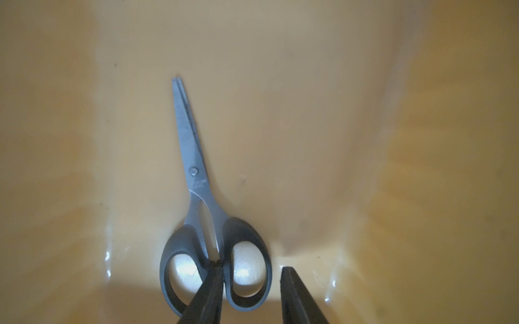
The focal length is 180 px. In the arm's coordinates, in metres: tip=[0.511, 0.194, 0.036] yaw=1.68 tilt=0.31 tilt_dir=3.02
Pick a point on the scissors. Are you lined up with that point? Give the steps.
Scissors: pixel (233, 230)
Spot straight below the gripper: (251, 258)
Gap right in the picture ≈ -0.010 m
Gap up in the picture ≈ 0.018 m
Picture right, in the arm's axes = (cos(yaw), sin(yaw)) = (cos(1.68), sin(1.68)) = (-0.109, 0.994)
Picture up, in the arm's axes = (-sin(yaw), cos(yaw)) = (-0.994, -0.109)
Move = gap right * picture right + gap up * picture up = -0.010 * (-0.109, 0.994) + 0.018 * (-0.994, -0.109) = (-0.017, -0.012) m
Goal = tip + move = (0.511, 0.194) + (-0.017, -0.012) = (0.494, 0.182) m
Distance to move = sqrt((-0.017)^2 + (-0.012)^2) = 0.021 m
Lined up (within 0.02 m)? 0.021 >= 0.02, so no
